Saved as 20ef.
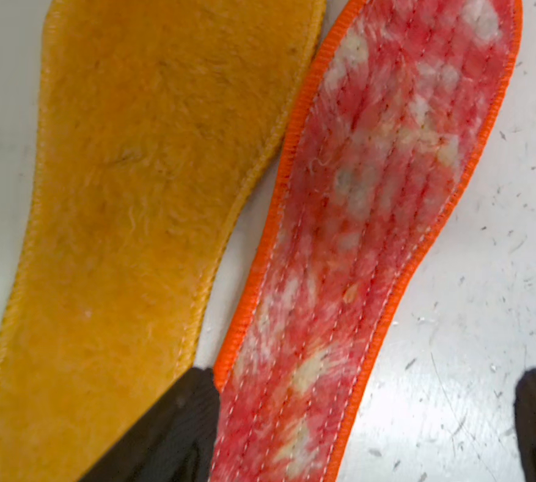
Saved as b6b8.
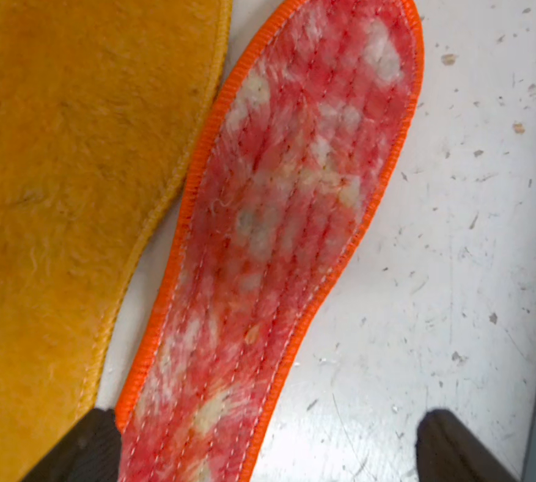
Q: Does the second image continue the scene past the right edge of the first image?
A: Yes
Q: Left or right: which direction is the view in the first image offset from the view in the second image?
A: Left
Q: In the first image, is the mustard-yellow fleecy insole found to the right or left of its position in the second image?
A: Right
